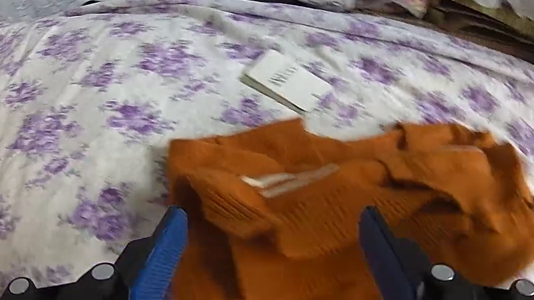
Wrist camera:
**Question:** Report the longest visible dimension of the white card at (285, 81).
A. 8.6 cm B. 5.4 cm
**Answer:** A

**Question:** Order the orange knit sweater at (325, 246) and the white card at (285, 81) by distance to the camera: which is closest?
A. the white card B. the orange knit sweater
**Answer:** B

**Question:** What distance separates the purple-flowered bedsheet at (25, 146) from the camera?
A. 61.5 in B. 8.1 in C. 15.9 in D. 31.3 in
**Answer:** B

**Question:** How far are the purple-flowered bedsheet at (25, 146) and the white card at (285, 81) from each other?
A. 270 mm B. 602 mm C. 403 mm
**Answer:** A

